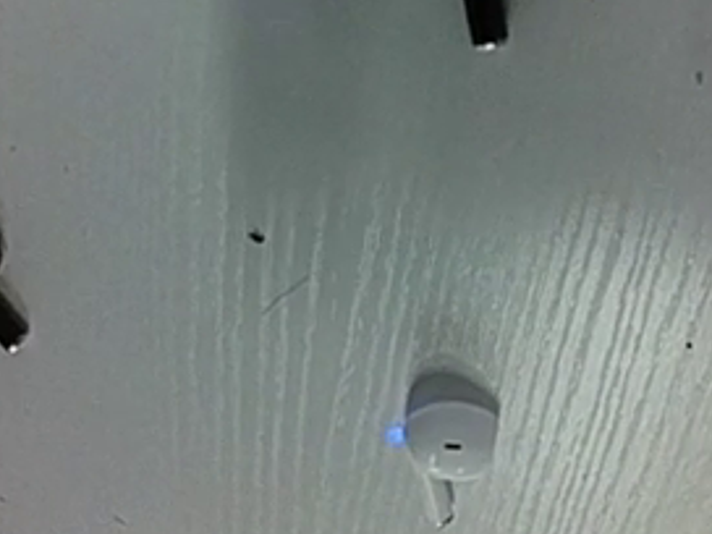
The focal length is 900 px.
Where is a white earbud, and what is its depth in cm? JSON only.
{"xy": [448, 412], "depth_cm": 16.5}
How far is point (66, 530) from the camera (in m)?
0.200
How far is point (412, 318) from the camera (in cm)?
16.6
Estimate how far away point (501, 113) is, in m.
0.152
